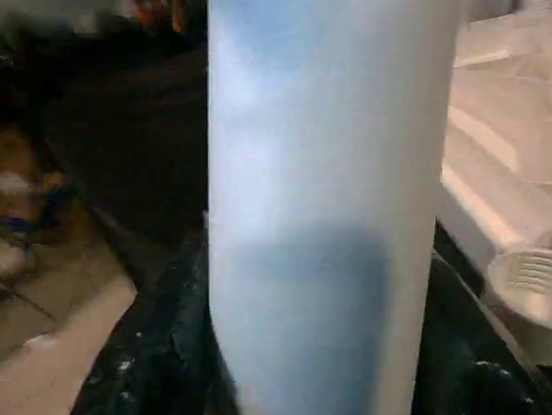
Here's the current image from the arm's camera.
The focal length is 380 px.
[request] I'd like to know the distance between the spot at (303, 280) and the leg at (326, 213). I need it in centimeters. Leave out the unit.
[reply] 1.2
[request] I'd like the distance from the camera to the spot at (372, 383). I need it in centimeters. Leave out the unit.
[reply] 6.8
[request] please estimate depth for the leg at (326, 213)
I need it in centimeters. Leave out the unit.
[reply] 5.9
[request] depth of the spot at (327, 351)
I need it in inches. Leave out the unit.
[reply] 2.5
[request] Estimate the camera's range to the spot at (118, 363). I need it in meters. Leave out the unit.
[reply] 0.058
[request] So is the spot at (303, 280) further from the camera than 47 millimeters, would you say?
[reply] Yes
